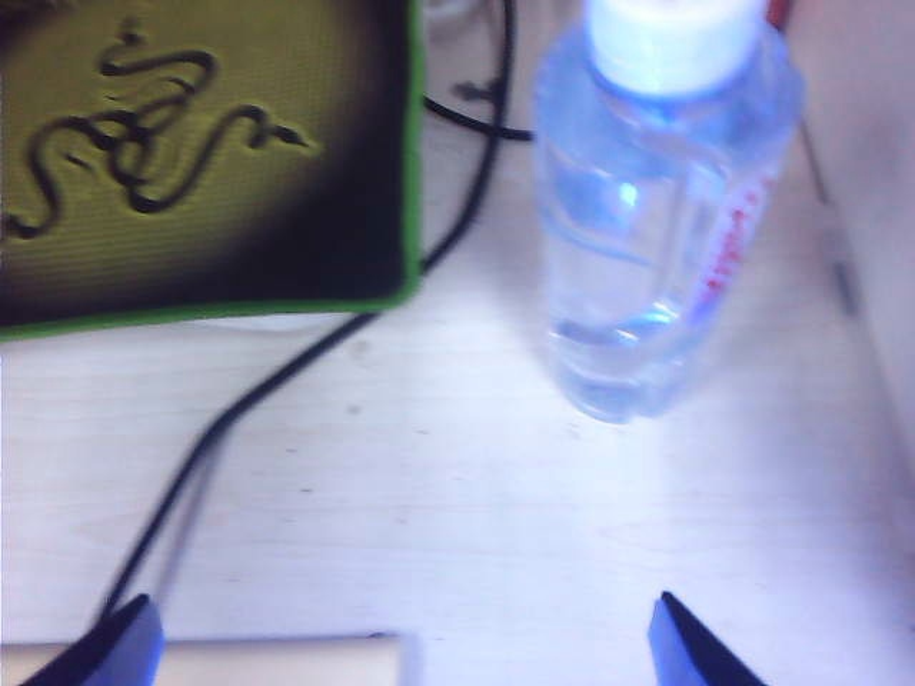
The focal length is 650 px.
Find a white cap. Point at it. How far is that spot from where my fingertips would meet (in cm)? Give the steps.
Where the fingertips would meet: pixel (404, 594), depth ≈ 9.6 cm
White cap: pixel (672, 35), depth ≈ 11.3 cm
Forward = object depth − fingertip depth = 11.3 − 9.6 = 1.7 cm
Right of the fingertips ≈ 4.5 cm
Down from the fingertips ≈ -9.0 cm
Total distance = √(forward² + right² + down²) = √(1.7² + 4.5² + (-9.0)²) = 10.2 cm
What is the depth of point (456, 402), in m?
0.279
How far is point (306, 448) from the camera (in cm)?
28.0
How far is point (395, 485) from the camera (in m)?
0.267
